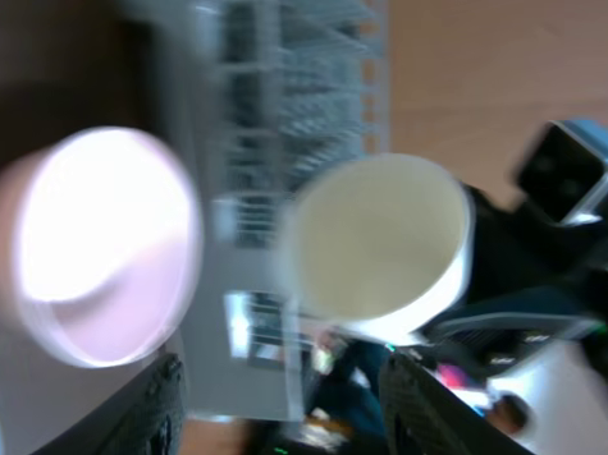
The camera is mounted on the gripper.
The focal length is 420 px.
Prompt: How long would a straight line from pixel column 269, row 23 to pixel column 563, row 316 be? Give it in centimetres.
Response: About 21.6 centimeters

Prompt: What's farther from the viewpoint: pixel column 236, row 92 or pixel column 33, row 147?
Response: Pixel column 236, row 92

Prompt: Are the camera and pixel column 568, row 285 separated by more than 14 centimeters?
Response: Yes

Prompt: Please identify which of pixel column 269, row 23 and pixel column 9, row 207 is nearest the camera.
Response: Pixel column 9, row 207

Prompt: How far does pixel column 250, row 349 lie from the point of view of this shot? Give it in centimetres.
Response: About 31.2 centimeters

